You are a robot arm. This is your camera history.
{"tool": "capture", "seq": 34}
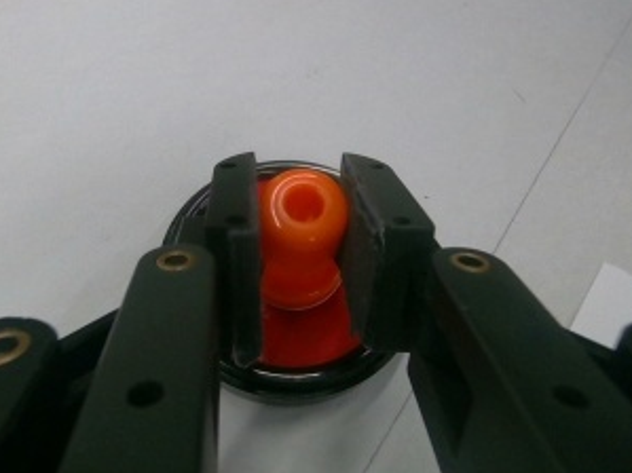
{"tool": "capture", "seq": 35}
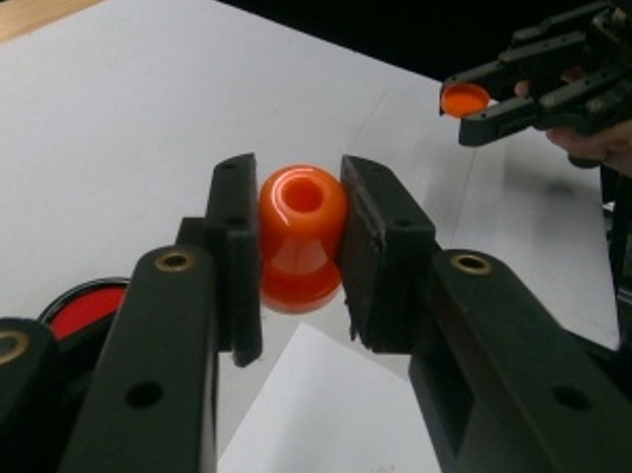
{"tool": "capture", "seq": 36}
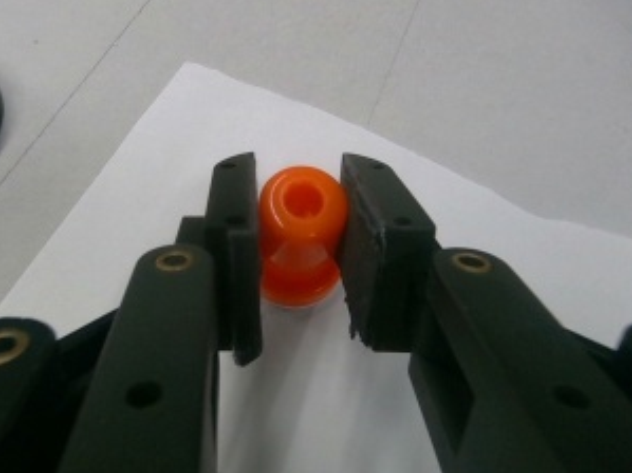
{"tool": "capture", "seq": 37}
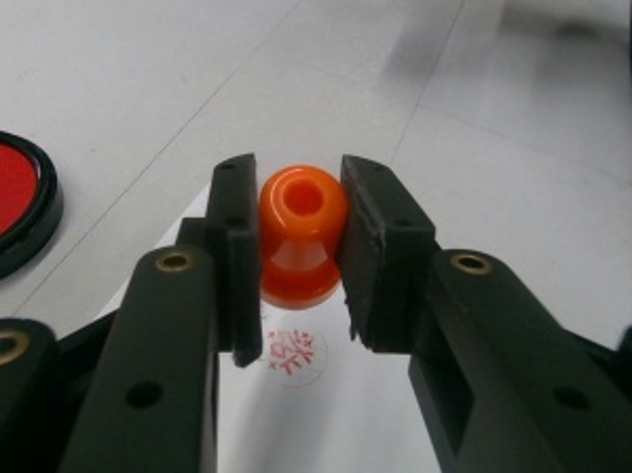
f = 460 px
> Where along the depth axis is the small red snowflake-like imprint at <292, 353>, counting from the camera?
15.0 cm.
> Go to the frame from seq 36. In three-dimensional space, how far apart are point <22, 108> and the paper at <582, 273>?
17.0 cm.
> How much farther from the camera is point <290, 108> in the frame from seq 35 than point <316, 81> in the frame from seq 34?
21.1 cm.
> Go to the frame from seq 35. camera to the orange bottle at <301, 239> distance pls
9.6 cm.
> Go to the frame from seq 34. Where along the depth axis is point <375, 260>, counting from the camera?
8.2 cm.
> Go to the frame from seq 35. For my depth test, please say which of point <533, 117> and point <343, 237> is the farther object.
Point <533, 117>.
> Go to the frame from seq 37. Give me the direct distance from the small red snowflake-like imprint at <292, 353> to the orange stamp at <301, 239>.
6.5 cm.
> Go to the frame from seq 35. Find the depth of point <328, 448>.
20.0 cm.
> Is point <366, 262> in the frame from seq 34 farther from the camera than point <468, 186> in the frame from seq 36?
No.
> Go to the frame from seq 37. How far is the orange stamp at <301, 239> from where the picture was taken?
9.7 cm.
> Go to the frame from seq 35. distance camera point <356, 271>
9.2 cm.
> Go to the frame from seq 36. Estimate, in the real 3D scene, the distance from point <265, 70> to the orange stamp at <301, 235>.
7.9 cm.
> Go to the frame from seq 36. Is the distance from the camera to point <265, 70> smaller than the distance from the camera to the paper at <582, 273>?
No.
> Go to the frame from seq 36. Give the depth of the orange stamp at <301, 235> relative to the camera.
9.5 cm.
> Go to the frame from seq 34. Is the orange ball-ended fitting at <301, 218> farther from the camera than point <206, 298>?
Yes.
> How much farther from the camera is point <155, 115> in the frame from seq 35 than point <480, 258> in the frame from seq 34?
25.7 cm.
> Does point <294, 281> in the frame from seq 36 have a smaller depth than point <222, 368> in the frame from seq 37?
Yes.
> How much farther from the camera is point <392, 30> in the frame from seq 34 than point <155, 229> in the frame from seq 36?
7.1 cm.
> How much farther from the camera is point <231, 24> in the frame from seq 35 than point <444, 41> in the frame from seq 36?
30.6 cm.
